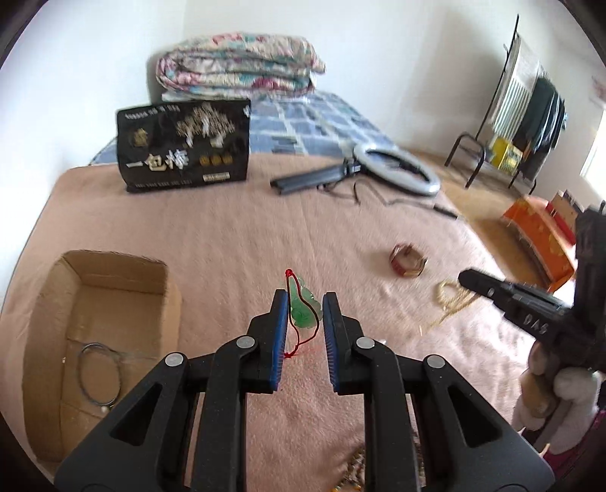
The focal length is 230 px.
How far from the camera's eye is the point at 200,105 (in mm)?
295

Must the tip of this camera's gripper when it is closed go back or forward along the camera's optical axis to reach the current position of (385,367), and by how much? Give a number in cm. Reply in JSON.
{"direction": "back", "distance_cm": 6.6}

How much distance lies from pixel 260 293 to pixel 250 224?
0.380 feet

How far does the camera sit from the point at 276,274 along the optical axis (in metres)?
0.28

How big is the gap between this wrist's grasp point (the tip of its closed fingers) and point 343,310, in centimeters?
15.2

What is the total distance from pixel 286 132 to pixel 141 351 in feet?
2.15

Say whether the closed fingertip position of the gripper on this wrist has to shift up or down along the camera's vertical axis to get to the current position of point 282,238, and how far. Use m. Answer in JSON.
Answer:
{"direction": "up", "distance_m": 0.036}

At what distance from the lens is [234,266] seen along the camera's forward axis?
0.28 m

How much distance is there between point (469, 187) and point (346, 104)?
48.33 inches

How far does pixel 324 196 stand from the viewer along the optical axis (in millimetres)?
420

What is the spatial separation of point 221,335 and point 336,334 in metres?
0.18

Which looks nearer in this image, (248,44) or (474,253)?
(474,253)

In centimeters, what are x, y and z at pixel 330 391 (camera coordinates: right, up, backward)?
(2.6, -15.2, -19.7)

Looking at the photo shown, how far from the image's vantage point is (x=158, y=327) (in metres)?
0.20

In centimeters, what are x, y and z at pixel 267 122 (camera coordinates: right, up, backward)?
(-12.1, 38.1, -69.2)

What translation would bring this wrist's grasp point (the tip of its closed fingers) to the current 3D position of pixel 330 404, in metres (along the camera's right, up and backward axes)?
(0.026, -0.128, -0.056)

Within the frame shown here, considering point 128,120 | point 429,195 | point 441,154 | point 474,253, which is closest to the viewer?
point 128,120

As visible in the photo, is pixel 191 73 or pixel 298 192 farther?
pixel 191 73

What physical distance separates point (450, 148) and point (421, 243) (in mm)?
2060

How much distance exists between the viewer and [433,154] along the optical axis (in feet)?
6.03

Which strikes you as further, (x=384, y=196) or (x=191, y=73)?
(x=191, y=73)

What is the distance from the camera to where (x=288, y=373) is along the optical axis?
0.20 metres

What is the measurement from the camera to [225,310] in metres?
0.24

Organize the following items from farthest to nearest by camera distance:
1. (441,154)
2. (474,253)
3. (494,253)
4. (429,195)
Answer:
(441,154), (494,253), (429,195), (474,253)

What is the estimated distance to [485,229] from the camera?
1.13 meters

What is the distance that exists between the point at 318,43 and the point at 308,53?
543mm

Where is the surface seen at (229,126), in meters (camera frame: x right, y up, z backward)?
(-0.121, 0.184, -0.337)
